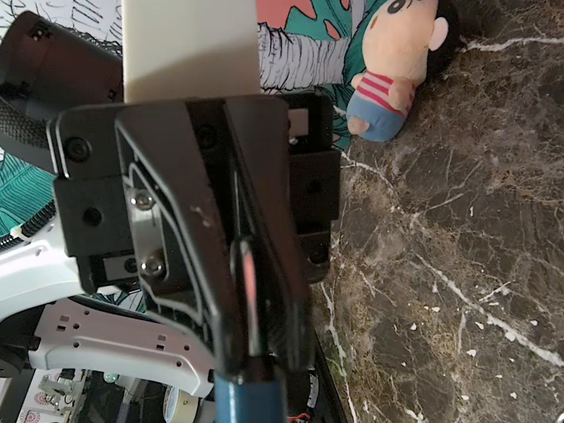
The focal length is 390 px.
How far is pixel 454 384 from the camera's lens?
35.7cm

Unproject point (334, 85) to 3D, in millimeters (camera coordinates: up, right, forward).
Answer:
(196, 85, 673)

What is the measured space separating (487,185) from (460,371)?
16.5 cm

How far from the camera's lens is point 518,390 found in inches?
12.22

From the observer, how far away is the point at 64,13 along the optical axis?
536 mm

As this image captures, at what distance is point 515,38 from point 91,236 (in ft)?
1.513

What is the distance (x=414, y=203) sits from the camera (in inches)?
18.86

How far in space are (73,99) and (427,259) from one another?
1.211 ft

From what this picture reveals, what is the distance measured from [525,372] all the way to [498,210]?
134mm

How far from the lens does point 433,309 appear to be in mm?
402

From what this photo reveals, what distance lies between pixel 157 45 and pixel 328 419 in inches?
17.79

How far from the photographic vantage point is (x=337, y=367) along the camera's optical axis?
498 millimetres

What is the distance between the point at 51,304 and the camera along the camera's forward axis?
1.313 feet

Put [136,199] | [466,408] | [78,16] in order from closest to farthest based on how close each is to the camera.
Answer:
[136,199] → [466,408] → [78,16]

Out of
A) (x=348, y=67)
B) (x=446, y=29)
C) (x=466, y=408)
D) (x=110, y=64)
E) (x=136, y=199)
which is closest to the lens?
(x=136, y=199)

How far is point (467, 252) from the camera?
0.392 meters

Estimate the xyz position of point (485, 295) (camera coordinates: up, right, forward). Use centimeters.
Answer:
(-7.0, 17.6, 36.0)

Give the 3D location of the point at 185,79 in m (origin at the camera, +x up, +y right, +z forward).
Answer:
(0.041, -0.033, 0.130)

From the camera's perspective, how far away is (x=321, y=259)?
155mm

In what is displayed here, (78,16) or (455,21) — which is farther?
(78,16)

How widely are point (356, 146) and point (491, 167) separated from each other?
0.834 ft

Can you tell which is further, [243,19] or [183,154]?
[243,19]

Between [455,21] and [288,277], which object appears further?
[455,21]
